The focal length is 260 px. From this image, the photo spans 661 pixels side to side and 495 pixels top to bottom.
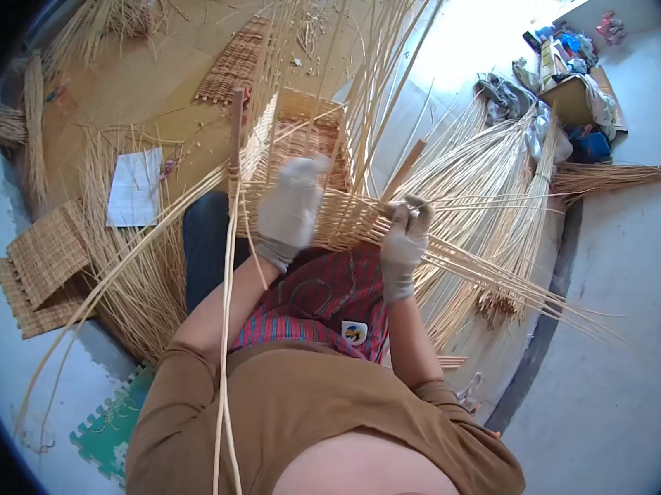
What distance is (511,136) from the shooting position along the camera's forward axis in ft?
3.688

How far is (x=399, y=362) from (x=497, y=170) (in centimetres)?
119.3

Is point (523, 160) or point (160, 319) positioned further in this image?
point (523, 160)

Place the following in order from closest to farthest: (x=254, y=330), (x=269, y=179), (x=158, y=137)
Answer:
(x=269, y=179) < (x=254, y=330) < (x=158, y=137)

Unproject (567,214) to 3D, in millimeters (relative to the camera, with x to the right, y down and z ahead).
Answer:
(1682, -237, 1212)

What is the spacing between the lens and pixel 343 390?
8.85 inches

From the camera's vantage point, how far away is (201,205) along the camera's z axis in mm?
447

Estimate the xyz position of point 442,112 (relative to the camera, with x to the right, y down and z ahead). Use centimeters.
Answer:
(55.4, -68.9, 106.3)

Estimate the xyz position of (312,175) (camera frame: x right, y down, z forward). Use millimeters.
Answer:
(-25, -97, 335)

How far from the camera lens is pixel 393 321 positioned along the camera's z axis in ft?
1.315

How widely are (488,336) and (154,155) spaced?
1723 mm

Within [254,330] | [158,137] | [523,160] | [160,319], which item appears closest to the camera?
[254,330]

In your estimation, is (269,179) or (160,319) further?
(160,319)

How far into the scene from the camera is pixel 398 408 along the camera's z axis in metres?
0.215

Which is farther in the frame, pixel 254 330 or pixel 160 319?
pixel 160 319

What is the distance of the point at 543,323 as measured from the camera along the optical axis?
43.03 inches

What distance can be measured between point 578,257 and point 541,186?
1.805ft

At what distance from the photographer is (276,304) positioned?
0.549 m

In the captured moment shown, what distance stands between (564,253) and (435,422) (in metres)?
1.758

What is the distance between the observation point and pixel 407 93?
1062 mm

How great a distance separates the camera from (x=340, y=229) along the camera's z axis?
0.525 meters

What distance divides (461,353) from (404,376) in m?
0.846

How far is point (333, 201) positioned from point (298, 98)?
58.5 centimetres
